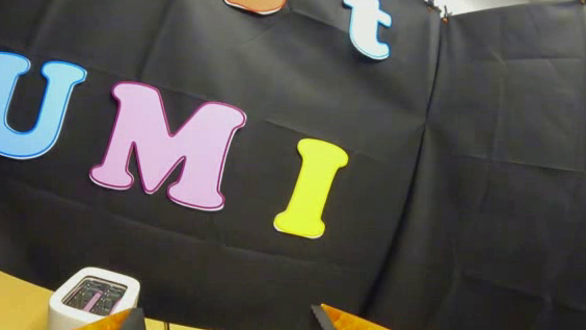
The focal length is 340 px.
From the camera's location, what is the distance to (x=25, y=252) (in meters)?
0.69

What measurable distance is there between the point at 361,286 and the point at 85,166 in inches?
37.86

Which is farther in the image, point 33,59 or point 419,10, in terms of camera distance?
point 419,10

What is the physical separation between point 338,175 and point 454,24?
38.41 inches

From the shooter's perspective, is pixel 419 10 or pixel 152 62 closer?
pixel 152 62

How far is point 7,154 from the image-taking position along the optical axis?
2.155 ft

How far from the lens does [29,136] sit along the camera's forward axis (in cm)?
69.3

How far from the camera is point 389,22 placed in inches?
45.20

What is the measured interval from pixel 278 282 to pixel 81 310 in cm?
64.3

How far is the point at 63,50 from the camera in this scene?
0.73 meters

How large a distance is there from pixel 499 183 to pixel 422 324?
55.9cm

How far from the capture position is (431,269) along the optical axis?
1000mm

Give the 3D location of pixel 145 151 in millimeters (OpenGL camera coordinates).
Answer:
(-387, 41, -832)

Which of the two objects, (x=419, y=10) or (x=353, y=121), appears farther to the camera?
(x=419, y=10)

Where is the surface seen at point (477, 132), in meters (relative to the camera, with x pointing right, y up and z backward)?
(0.662, 0.124, -1.063)

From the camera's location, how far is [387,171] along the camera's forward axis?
1.10m

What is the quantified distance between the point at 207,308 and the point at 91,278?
1.452 feet

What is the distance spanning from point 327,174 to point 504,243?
63.0cm

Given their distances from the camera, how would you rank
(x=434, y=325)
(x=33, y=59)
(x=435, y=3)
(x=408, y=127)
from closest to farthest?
(x=33, y=59), (x=434, y=325), (x=408, y=127), (x=435, y=3)

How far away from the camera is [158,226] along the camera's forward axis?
0.84m

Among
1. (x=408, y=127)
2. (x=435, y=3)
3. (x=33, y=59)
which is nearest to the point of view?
(x=33, y=59)

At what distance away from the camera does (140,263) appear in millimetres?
818

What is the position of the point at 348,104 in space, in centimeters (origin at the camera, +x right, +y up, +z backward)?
(18.2, 21.5, -105.4)
